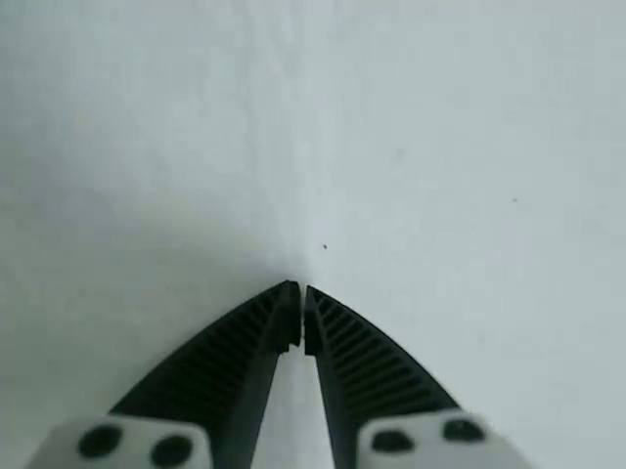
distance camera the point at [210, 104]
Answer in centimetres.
11.3

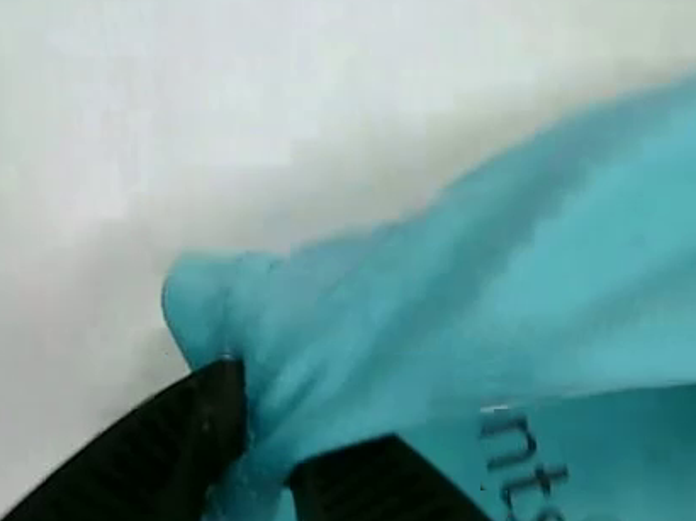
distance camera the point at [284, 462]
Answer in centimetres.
11.5

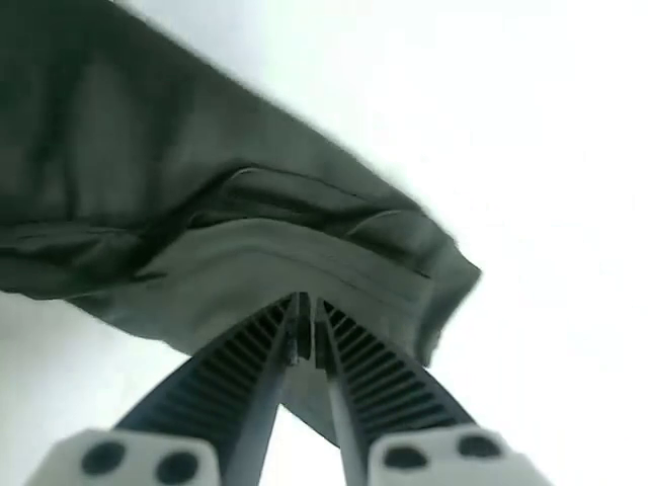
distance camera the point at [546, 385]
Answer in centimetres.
24.3

